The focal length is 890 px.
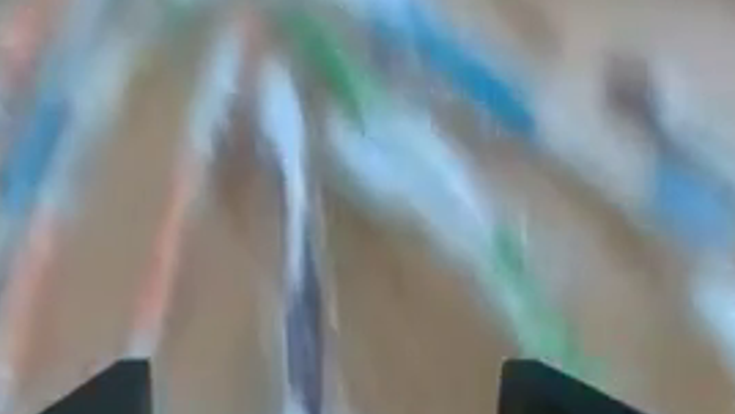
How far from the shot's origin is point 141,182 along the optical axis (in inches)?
9.67

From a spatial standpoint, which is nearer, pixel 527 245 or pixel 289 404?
pixel 289 404

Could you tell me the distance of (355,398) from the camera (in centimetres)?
22.0

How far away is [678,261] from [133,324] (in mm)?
152

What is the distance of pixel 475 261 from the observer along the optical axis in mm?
246

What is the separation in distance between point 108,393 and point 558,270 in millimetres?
180

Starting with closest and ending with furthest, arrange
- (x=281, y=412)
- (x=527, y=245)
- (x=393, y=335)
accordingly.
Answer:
(x=281, y=412) < (x=393, y=335) < (x=527, y=245)

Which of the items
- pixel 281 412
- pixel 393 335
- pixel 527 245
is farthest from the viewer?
pixel 527 245

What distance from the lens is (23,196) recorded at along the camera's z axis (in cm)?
23.4

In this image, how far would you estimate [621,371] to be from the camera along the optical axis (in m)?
0.236

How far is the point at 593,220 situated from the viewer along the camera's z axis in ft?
0.867

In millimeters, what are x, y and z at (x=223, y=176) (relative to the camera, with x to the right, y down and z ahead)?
(-42, -8, 252)

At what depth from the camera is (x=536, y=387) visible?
0.325 feet

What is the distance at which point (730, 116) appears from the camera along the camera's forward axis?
0.298 m

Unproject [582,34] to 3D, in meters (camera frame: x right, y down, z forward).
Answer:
(0.071, -0.057, 0.311)

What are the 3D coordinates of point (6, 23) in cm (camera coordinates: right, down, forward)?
(-11.5, -5.9, 27.3)

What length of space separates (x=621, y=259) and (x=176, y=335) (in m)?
0.125

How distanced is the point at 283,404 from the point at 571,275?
90 mm

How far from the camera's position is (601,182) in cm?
27.2

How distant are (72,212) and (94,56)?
0.057 meters

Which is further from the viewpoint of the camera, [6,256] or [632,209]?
[632,209]

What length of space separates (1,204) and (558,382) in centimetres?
17.9
